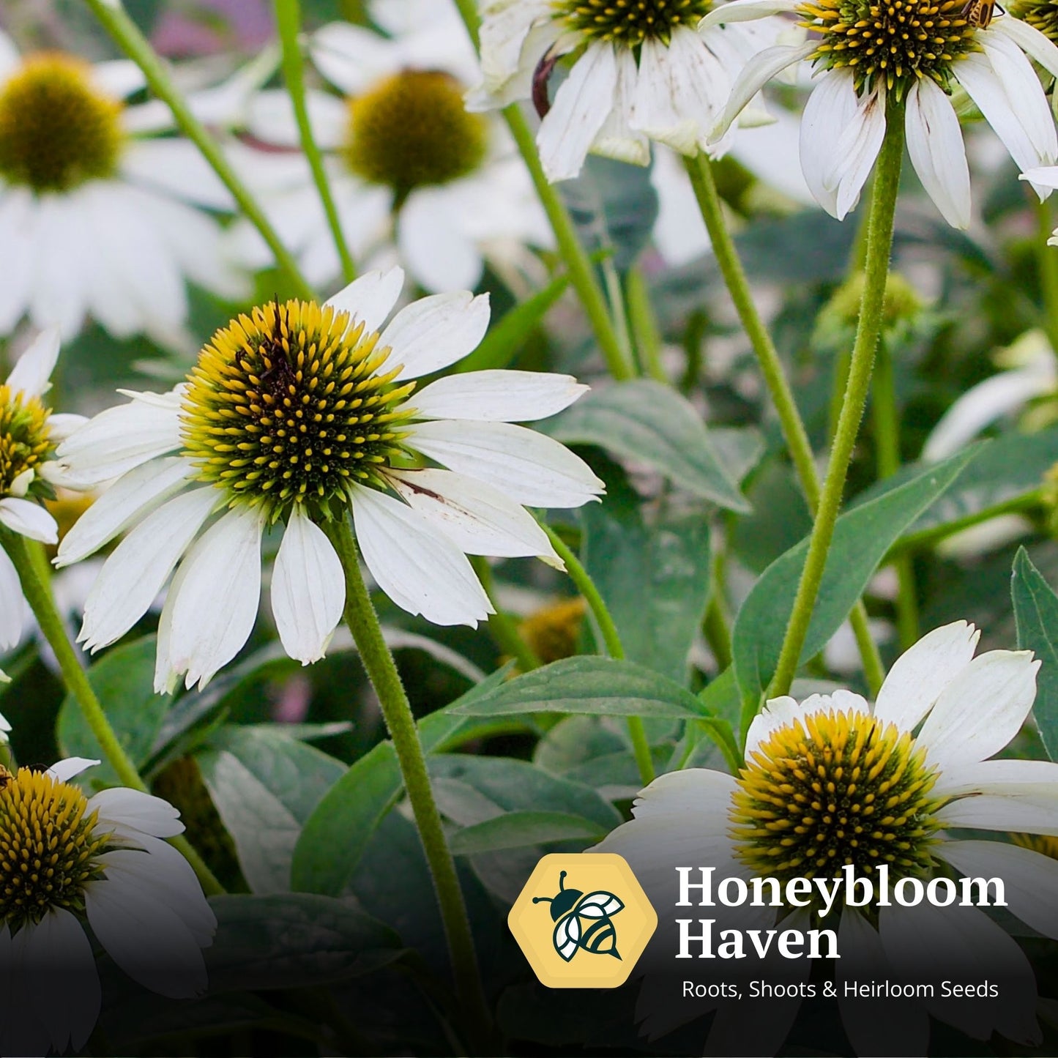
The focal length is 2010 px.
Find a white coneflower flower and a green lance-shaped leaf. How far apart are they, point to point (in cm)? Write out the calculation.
White coneflower flower: pixel (312, 468), depth ≈ 32.5 cm
Green lance-shaped leaf: pixel (837, 575), depth ≈ 35.3 cm
Difference in the image plane ≈ 9.1 cm
Depth difference = 35.3 − 32.5 = 2.8 cm
Total distance = √(difference in the image plane² + depth difference²) = √(9.1² + 2.8²) = 9.5 cm
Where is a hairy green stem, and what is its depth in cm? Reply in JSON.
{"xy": [851, 395], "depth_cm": 32.3}
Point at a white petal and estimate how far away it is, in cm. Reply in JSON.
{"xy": [510, 460], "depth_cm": 32.2}
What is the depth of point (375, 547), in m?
0.315
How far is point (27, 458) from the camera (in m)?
0.352
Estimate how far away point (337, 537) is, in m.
0.323
